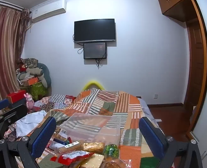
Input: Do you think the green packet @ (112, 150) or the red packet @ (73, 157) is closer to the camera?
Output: It's the red packet.
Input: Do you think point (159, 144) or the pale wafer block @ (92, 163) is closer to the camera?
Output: It's point (159, 144).
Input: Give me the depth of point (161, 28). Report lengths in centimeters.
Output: 148.8 cm from the camera.
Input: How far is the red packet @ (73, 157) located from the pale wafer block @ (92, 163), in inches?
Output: Roughly 2.8 in.
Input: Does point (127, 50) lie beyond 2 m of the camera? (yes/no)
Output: No
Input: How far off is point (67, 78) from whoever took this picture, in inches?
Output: It's 70.9 in away.
